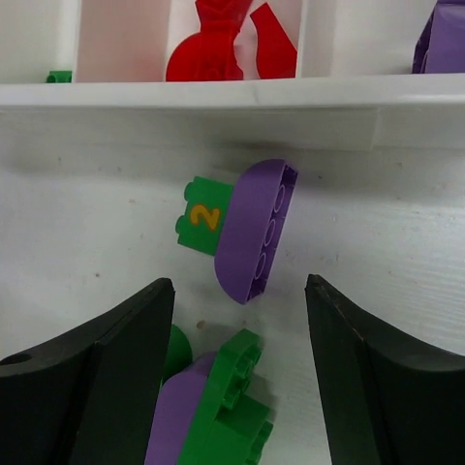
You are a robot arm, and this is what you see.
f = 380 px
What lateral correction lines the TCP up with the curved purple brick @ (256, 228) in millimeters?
right by 7 mm
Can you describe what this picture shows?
Two dark gripper fingers point toward green and purple toy bricks on a pale surface, with a white compartmented tray holding red and other coloured pieces behind them.
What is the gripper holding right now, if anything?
Nothing that can be seen
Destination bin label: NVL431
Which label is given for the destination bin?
The destination bin label is NVL431.
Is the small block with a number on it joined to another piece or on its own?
It is joined to a curved purple piece.
